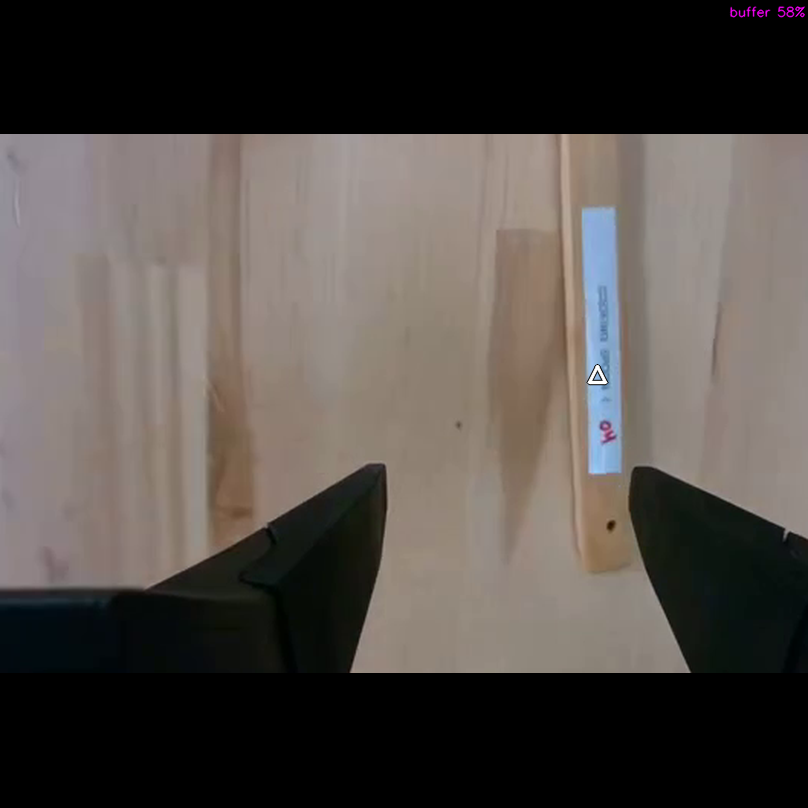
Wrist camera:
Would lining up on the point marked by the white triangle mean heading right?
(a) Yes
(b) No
(a)
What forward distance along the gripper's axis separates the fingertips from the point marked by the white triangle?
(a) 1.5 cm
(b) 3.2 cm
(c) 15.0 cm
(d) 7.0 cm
(d)
